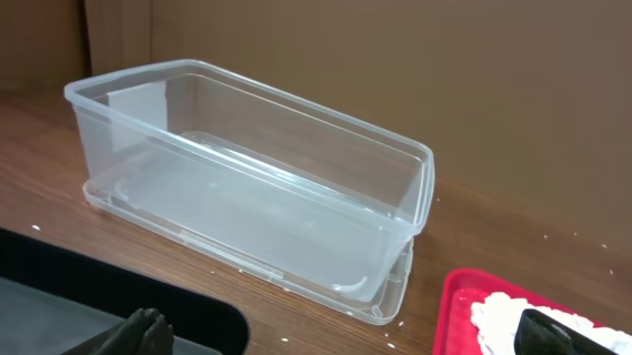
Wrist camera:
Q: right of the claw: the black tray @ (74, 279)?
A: No.
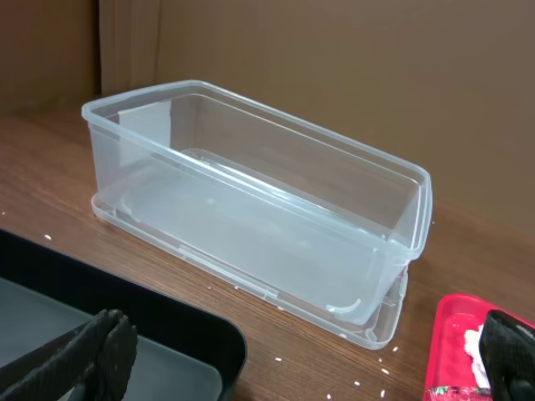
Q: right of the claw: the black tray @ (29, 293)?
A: No.
